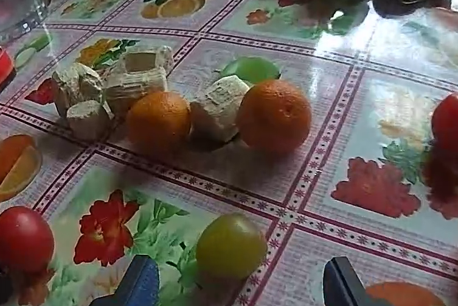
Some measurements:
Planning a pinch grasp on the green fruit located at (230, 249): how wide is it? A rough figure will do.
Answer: about 3 centimeters
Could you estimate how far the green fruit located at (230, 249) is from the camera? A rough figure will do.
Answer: about 14 centimeters
